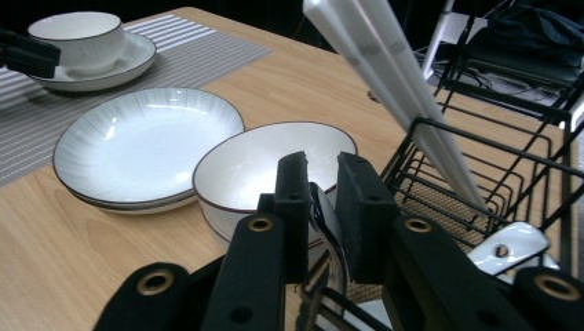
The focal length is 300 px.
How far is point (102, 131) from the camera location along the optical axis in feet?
1.069

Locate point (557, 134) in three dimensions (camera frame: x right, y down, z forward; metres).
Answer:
(0.361, -0.041, 0.404)

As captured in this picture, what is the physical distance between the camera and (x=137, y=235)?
0.867 ft

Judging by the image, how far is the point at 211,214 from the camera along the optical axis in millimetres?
185

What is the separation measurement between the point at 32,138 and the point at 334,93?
0.393 metres

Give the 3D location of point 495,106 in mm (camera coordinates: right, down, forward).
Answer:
(307, -88, 448)

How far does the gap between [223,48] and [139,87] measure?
0.179 m

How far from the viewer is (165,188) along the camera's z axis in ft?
0.956

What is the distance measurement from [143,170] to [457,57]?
1.258 m

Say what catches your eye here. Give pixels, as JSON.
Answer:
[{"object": "metal utensil handle", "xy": [325, 221]}]

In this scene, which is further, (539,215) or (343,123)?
(343,123)

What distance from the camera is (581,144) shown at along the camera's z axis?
1.344ft

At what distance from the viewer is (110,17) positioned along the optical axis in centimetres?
45.4

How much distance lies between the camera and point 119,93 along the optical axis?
0.432 m

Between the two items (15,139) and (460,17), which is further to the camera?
(460,17)

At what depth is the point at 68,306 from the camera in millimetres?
219

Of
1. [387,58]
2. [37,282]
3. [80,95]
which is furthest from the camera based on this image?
[80,95]

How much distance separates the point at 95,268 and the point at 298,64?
42.0 cm
